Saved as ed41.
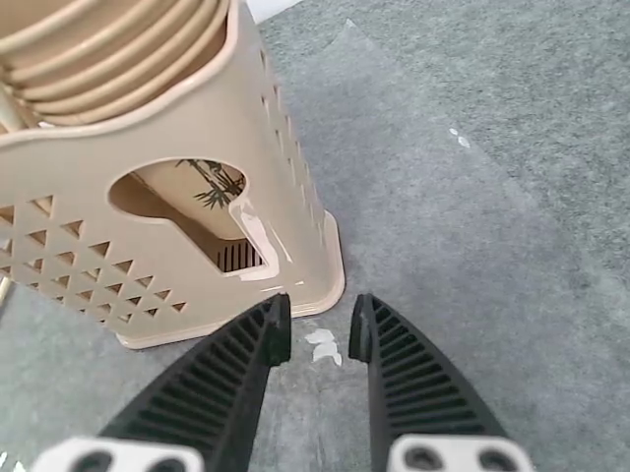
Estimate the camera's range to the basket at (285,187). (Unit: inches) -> Looks like 7.0 inches.
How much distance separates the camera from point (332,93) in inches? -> About 14.2 inches.
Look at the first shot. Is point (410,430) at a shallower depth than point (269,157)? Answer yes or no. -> yes
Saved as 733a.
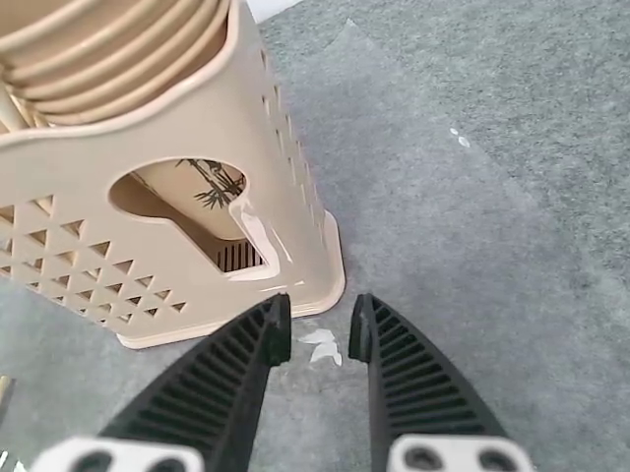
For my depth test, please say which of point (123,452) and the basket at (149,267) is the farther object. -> The basket at (149,267) is more distant.
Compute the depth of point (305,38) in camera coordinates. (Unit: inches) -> 16.3 inches.
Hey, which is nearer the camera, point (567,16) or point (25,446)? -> Point (25,446), I think.
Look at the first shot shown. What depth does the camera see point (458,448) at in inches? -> Looks like 3.0 inches.
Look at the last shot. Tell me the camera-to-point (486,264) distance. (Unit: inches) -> Roughly 9.7 inches from the viewpoint.
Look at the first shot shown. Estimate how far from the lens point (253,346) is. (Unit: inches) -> 4.2 inches, roughly.
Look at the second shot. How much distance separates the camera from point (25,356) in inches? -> Roughly 11.7 inches from the viewpoint.
